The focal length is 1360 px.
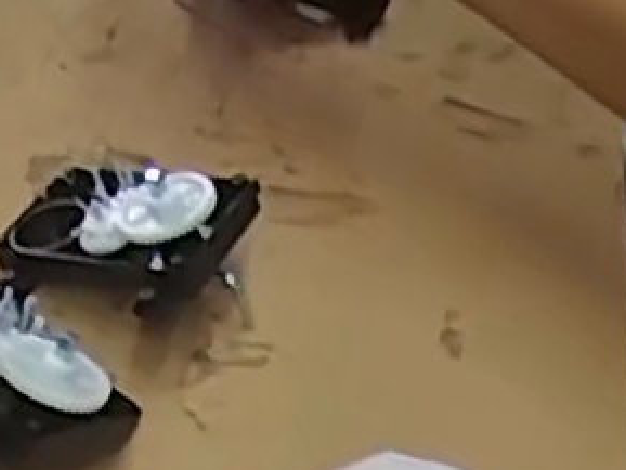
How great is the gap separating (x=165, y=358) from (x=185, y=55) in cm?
21.0

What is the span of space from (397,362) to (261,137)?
15.6cm

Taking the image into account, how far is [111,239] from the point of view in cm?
54.7

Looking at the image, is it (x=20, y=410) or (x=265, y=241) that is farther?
(x=265, y=241)

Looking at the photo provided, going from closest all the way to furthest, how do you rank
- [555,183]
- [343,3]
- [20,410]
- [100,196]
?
[20,410]
[100,196]
[555,183]
[343,3]

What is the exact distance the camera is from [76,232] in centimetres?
55.9

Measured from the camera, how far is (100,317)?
22.16 inches

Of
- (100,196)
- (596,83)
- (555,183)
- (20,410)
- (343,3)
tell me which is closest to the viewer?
(20,410)

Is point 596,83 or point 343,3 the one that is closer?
point 596,83

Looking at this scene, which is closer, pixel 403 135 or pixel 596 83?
pixel 596 83

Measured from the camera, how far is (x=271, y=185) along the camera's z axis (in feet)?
2.071

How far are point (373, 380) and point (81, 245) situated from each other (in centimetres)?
13.2

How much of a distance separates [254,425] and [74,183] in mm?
147

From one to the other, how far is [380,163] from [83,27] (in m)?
0.188

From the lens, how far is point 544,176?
2.138 ft

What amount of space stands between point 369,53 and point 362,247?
15.8cm

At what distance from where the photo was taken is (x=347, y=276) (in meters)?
0.587

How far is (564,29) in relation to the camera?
20.34 inches

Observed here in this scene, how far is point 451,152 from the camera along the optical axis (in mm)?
670

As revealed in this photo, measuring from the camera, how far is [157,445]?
51.7cm

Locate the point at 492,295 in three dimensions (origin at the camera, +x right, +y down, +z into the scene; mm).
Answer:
(76, 26, 585)

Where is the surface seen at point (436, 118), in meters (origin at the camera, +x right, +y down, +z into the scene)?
(0.062, -0.059, 0.683)

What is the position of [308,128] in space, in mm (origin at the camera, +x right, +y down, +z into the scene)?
(-2, -52, 668)
